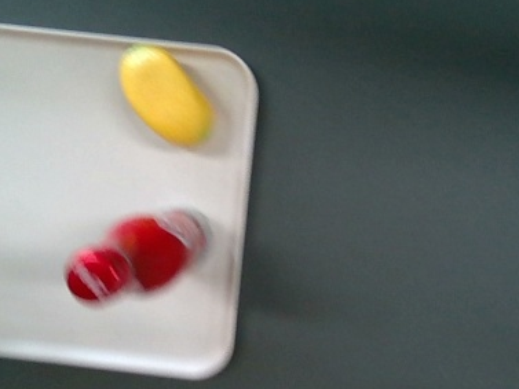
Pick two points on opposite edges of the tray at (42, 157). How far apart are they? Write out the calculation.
Real size ≈ 27.7 cm
Endpoints: (20, 358), (56, 30)
Apparent size = √((56 − 20)² + (358 − 30)²) = 330 px
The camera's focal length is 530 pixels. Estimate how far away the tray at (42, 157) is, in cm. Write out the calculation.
Distance from the camera = focal length × real size ÷ apparent size = 530 × 27.7 ÷ 330 = 44.5 cm
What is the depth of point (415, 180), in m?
0.437
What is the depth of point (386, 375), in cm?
46.0
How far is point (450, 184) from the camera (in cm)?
43.7
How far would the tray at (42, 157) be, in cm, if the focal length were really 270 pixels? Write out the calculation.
Distance from the camera = focal length × real size ÷ apparent size = 270 × 27.7 ÷ 330 = 22.7 cm
